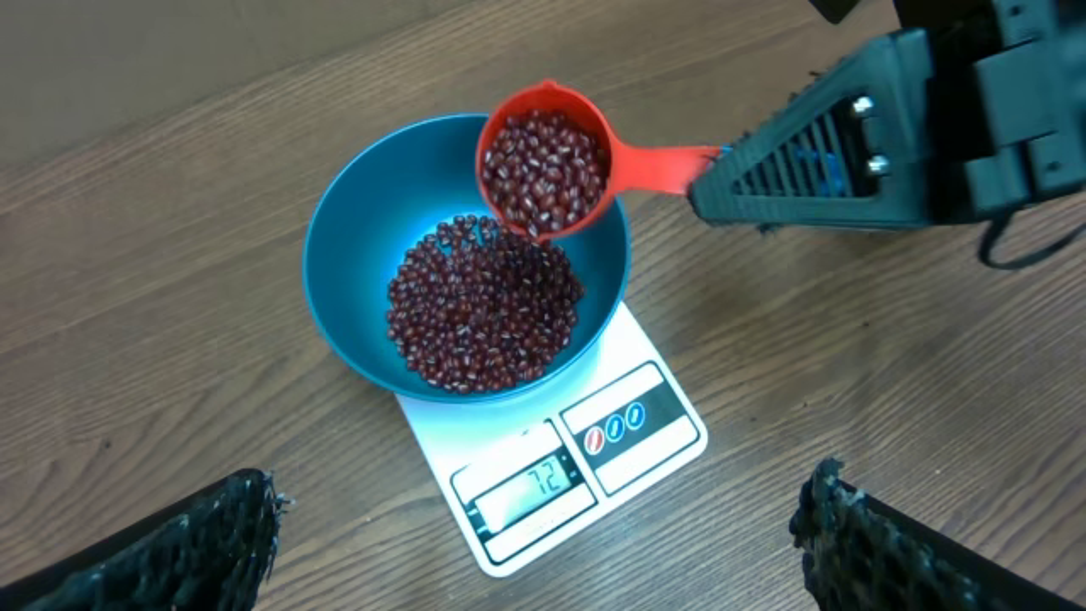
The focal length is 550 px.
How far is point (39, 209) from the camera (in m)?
0.415
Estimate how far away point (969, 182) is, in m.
0.163
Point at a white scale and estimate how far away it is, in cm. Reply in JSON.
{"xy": [548, 455], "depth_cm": 32.0}
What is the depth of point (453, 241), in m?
0.349
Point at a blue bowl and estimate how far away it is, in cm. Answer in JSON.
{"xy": [401, 189], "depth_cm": 33.2}
